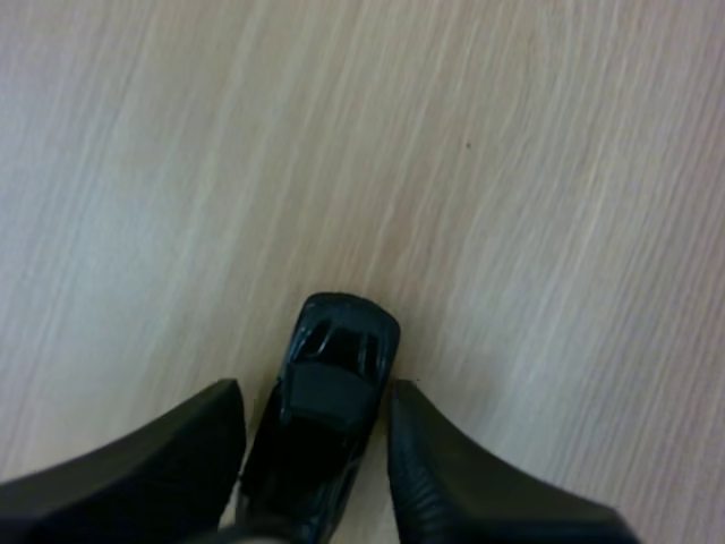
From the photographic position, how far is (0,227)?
124 mm

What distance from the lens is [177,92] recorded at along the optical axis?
4.89 inches

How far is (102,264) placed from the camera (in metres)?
0.125

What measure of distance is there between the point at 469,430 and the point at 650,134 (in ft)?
0.333

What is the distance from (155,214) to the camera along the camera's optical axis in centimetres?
12.5

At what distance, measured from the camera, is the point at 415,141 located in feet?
0.414

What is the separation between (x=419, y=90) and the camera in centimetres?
12.6

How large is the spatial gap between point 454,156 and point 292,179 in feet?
0.154

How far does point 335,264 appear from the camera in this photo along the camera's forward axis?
12.6 centimetres

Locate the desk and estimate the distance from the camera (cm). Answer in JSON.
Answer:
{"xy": [521, 170], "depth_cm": 12.7}

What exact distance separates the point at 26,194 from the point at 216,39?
7.0 centimetres

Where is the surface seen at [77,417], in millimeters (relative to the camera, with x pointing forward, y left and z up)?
(125, 83, -41)

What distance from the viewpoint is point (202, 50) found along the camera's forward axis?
0.407 feet

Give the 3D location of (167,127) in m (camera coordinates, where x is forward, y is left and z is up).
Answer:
(0.124, 0.057, 0.043)

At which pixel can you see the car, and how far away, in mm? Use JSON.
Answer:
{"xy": [331, 367], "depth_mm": 110}

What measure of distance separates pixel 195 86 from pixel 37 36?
0.151ft
